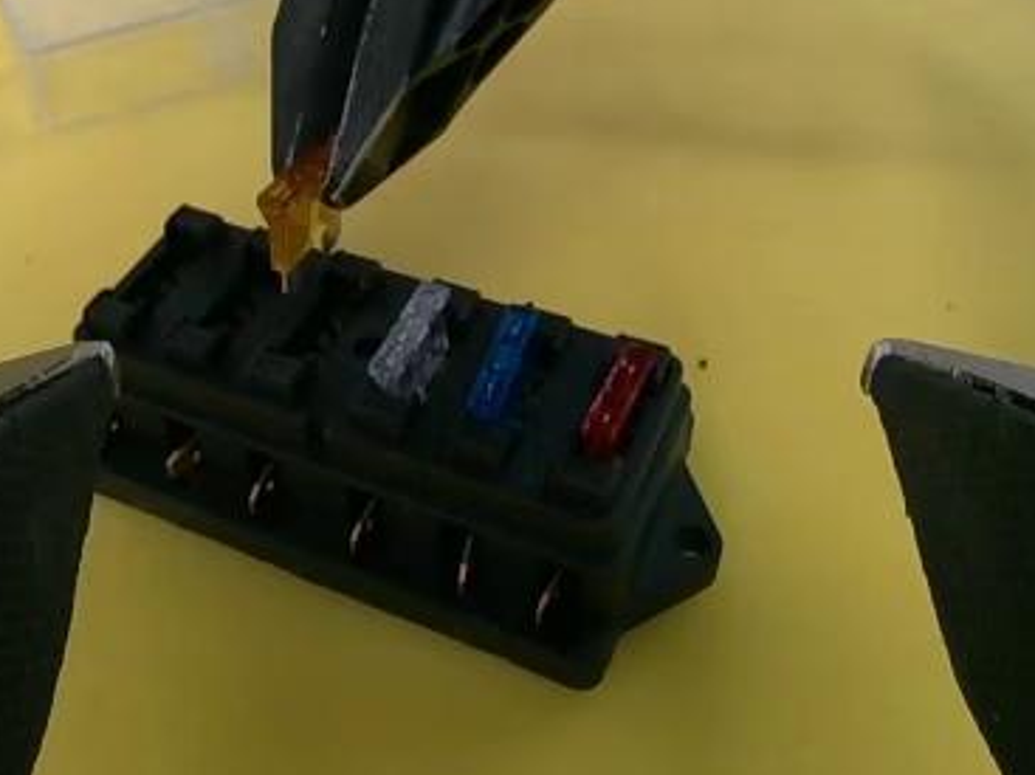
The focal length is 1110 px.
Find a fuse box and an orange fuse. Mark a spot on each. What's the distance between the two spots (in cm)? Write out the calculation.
Fuse box: pixel (404, 477), depth: about 15.7 cm
Orange fuse: pixel (300, 218), depth: about 14.9 cm
Difference across the image: about 3.9 cm
Depth difference = 15.7 - 14.9 = 0.8 cm
Straight-line distance = sqrt(difference across the image^2 + depth difference^2) = sqrt(3.9^2 + 0.8^2) = 4.0 cm
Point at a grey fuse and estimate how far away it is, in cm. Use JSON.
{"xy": [410, 339], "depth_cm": 16.3}
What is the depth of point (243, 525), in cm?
17.3
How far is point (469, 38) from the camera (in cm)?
14.2
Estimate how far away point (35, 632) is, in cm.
8.2
